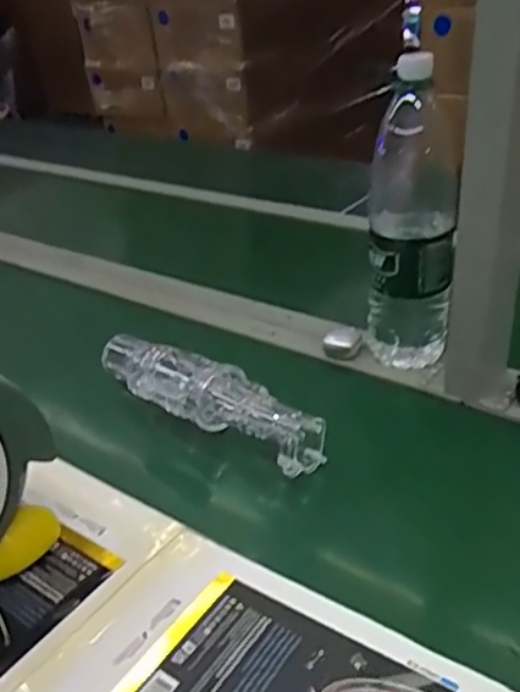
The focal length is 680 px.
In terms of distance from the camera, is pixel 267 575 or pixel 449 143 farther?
pixel 449 143

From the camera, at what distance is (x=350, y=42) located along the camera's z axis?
2.588m

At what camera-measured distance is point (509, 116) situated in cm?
56.9

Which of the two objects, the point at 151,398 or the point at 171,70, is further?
the point at 171,70

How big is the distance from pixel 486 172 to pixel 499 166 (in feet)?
0.038

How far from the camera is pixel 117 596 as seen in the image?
53.3cm

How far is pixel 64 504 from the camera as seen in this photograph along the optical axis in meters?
0.675

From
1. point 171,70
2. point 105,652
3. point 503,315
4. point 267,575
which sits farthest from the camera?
point 171,70

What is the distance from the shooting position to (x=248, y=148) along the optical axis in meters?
2.506

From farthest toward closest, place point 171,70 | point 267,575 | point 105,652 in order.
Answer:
point 171,70, point 267,575, point 105,652

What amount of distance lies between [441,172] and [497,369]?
0.701ft

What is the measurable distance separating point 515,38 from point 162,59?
2.203 m

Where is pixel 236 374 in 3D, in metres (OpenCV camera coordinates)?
(-0.025, 0.030, 0.718)

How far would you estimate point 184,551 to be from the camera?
0.567 m

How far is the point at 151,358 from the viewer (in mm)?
739

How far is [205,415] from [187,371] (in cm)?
5.1

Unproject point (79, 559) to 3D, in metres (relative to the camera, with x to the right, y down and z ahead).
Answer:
(-0.155, 0.183, 0.572)

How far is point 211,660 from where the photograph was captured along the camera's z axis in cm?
47.7

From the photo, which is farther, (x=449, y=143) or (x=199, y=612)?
(x=449, y=143)

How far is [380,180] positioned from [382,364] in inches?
8.60

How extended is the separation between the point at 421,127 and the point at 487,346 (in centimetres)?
22.2

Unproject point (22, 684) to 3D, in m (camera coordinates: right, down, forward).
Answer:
(-0.169, 0.241, 0.469)

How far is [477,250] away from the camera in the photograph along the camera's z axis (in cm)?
63.1
